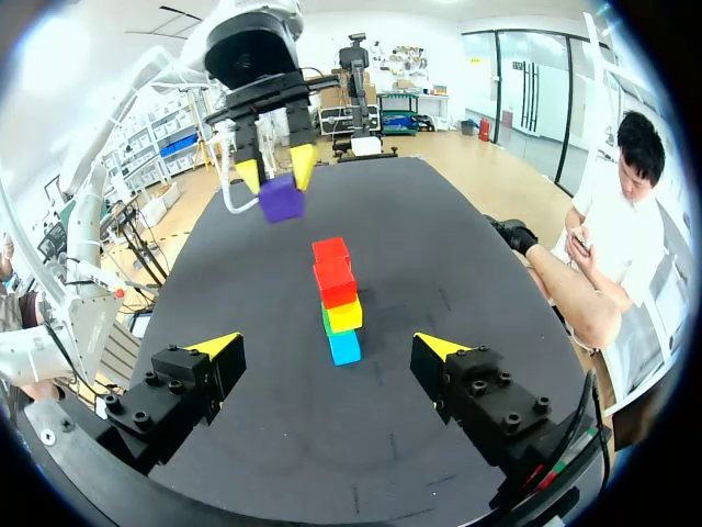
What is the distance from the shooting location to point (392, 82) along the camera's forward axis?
3.380 metres

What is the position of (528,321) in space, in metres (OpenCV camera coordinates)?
(0.277, 0.095, 0.239)

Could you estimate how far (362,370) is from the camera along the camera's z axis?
0.240m

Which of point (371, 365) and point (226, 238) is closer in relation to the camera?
point (371, 365)

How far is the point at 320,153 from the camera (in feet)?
10.246

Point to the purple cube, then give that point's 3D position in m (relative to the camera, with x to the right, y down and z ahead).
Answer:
(282, 200), at (-0.043, -0.044, 0.179)

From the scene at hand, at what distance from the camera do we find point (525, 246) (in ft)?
1.785

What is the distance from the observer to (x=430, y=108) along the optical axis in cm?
381.1

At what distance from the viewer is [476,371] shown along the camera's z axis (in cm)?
5.8

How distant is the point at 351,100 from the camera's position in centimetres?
220.5

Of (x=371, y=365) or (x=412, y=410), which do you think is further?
(x=371, y=365)

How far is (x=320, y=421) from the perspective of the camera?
7.84 inches

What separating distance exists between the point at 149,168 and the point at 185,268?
490.3 cm

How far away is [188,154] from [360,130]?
3.381 metres

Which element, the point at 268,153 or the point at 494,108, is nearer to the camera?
the point at 268,153

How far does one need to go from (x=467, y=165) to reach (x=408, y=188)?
2.731 m

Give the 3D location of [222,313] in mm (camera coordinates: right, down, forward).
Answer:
(-174, 89, 319)

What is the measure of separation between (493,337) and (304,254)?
12.73 inches
